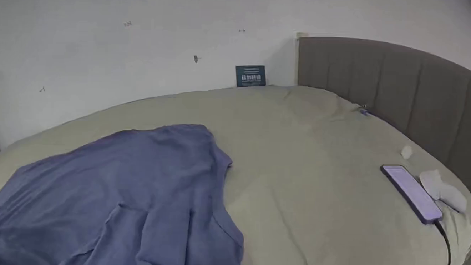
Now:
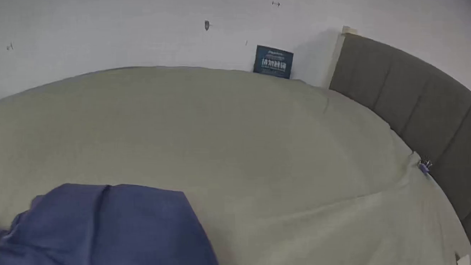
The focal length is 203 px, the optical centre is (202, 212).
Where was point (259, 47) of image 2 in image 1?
[237, 67]
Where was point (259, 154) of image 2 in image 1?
[236, 121]
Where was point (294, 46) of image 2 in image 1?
[264, 60]
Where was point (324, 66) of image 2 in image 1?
[291, 69]
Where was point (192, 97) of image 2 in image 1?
[196, 107]
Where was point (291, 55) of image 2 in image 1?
[262, 67]
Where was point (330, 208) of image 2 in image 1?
[274, 132]
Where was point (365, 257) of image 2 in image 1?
[297, 144]
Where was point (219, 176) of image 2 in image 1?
[215, 130]
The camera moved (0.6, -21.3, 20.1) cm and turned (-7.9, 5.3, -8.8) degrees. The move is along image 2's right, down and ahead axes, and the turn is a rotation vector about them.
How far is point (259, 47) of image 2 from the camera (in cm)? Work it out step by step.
In image 1: (237, 67)
Lens distortion: too large to triangulate
Estimated depth ~ 66.2 cm
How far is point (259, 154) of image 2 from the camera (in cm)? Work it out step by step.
In image 1: (236, 121)
Lens distortion: too large to triangulate
Estimated depth ~ 26.7 cm
